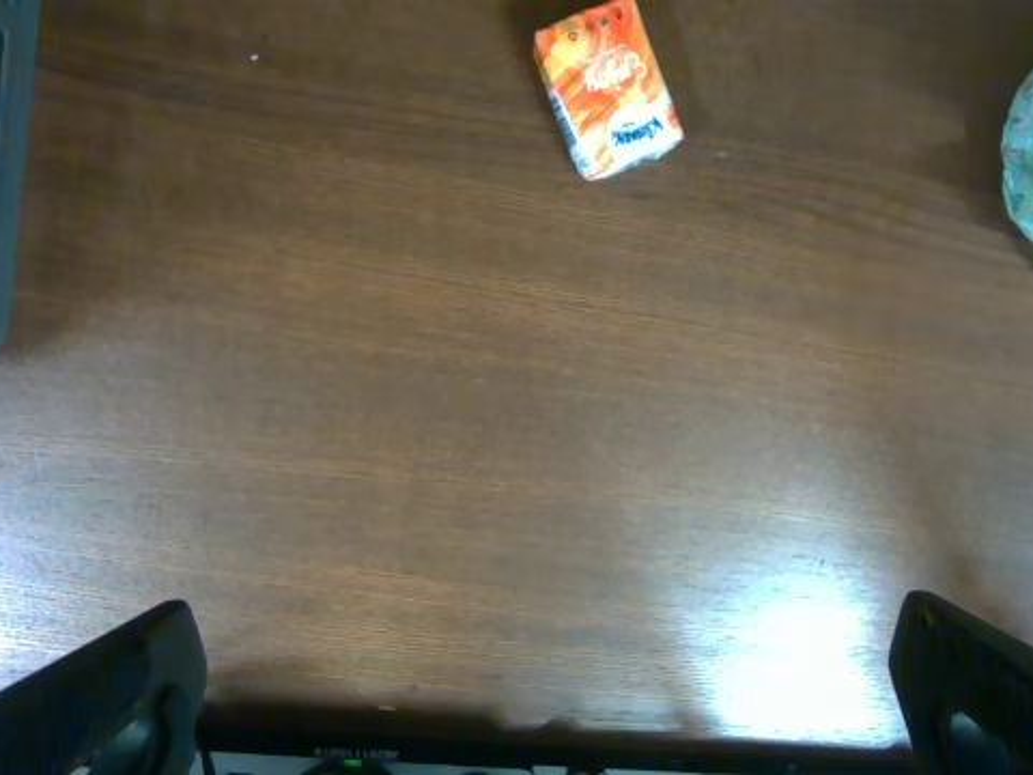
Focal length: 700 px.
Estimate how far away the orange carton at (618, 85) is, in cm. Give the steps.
Physical span ≈ 5.5 cm
Endpoints: (553, 109), (658, 71)
Apparent span = sqrt((658 - 553)^2 + (109 - 71)^2) = 112 px
Depth = focal length * physical span / apparent span = 700 * 5.5 / 112 = 34.4 cm
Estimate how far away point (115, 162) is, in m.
0.338
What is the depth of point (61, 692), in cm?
7.0
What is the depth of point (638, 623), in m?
0.412
